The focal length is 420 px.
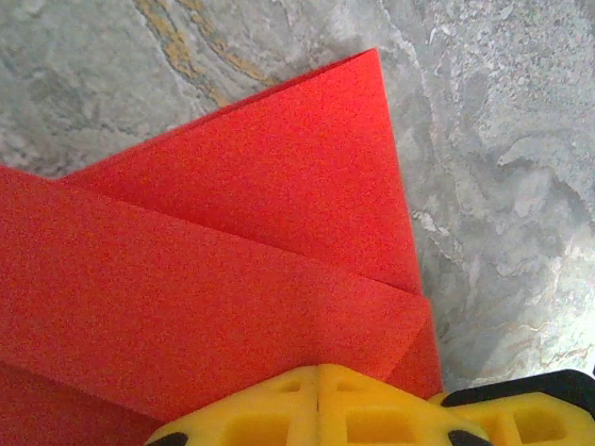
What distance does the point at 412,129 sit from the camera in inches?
3.77

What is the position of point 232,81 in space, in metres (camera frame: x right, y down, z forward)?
(-0.010, -0.023, 0.068)

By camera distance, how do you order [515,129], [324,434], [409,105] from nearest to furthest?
1. [324,434]
2. [409,105]
3. [515,129]

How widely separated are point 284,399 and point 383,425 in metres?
0.018

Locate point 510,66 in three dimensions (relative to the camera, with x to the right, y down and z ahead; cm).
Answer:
(5.9, -4.3, 11.4)

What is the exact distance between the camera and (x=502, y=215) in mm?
129

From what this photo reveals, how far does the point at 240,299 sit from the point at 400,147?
1.98 inches

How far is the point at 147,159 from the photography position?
61mm

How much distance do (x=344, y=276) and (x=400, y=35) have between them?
2.04 inches

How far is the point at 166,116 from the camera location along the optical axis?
2.47 inches

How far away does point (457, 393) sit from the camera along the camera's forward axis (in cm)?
11.3

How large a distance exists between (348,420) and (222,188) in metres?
0.044

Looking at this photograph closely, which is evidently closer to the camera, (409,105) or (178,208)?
(178,208)

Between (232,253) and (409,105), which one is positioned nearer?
(232,253)

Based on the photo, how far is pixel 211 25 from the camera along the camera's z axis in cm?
6.4

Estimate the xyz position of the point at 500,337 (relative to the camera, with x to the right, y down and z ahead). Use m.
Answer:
(0.073, 0.041, 0.146)

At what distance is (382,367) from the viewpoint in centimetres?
10.2

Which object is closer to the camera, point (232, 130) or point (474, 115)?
point (232, 130)

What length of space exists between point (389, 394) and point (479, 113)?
3.03 inches

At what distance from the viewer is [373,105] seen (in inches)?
3.31

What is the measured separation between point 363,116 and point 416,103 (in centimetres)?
1.9

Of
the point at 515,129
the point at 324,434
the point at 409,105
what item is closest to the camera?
the point at 324,434

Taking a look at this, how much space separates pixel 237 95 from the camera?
69mm
